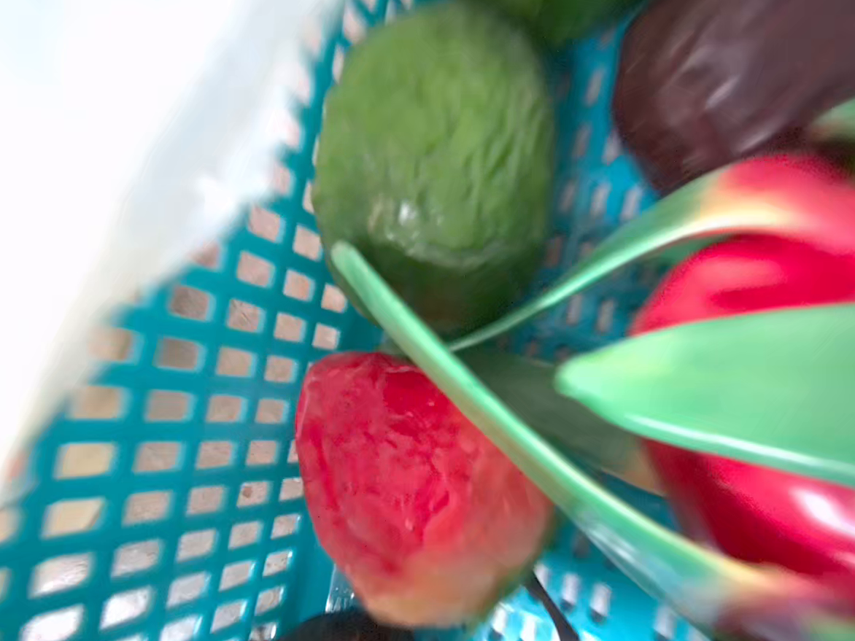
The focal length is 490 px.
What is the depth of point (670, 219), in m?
0.084
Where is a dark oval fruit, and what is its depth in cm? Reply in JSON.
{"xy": [797, 20], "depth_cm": 9.5}
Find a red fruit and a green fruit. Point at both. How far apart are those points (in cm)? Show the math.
Red fruit: at (432, 521), depth ≈ 10.4 cm
Green fruit: at (437, 145), depth ≈ 10.0 cm
Offset across the image ≈ 7.3 cm
Depth offset = 10.4 - 10.0 = 0.4 cm
Total distance = √(offset across the image² + depth offset²) = √(7.3² + 0.4²) = 7.3 cm
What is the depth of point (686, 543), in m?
0.072
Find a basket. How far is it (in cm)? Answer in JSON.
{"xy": [189, 479], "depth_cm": 11.7}
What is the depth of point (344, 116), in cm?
10.5
